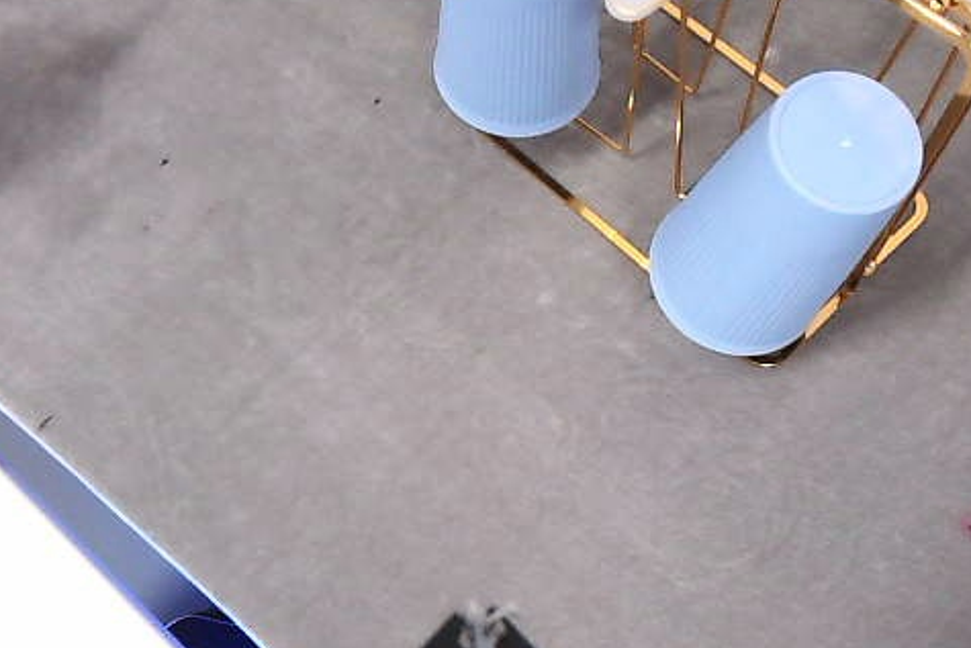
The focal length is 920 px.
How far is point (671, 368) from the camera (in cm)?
45.8
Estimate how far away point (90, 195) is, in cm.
50.6
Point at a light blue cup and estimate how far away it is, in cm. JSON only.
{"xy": [781, 219], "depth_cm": 33.0}
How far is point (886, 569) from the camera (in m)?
0.42
